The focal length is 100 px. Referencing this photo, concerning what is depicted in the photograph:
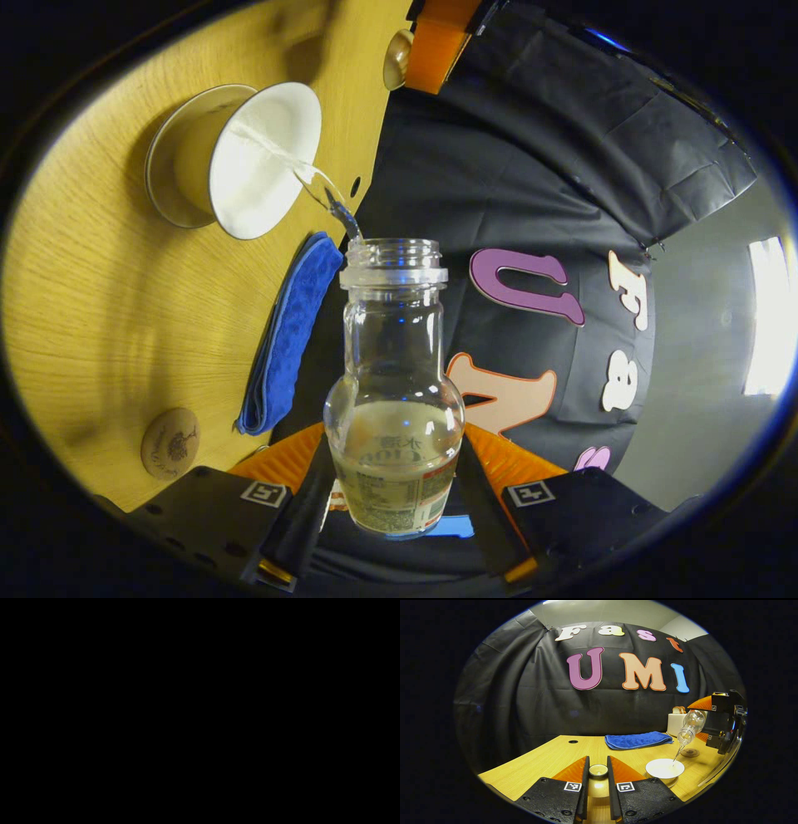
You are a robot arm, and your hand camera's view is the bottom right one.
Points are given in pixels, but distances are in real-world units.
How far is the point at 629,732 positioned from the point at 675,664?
28.85 inches

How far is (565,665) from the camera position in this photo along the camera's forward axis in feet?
1.996

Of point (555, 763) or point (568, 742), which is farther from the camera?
point (568, 742)

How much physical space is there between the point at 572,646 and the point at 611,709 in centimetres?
64.0

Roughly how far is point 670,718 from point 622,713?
0.338 metres

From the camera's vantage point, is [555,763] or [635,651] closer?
[555,763]

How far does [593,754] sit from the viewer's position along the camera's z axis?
0.361m

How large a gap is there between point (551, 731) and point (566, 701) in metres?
0.253

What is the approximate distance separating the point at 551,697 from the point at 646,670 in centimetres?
68.1

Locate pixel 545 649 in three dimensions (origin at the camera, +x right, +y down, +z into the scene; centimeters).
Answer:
(-40.9, -56.2, 53.4)

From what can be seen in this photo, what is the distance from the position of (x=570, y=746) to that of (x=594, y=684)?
417 mm

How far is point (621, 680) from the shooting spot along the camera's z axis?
595 millimetres

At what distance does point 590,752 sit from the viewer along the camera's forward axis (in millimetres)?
374

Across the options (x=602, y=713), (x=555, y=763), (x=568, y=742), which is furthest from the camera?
(x=602, y=713)

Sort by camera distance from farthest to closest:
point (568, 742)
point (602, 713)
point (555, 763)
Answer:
point (602, 713)
point (568, 742)
point (555, 763)

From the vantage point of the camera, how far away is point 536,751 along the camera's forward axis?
31.4 cm

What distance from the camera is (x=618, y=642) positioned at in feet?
1.905

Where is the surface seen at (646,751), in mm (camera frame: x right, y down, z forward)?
(198, 175, 352)

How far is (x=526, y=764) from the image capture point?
0.656 feet

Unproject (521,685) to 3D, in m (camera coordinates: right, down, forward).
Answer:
(-0.450, -0.185, 0.430)

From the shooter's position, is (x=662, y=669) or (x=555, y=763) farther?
(x=662, y=669)

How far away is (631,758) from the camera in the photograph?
12.19 inches

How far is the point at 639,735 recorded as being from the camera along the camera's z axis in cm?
51.5
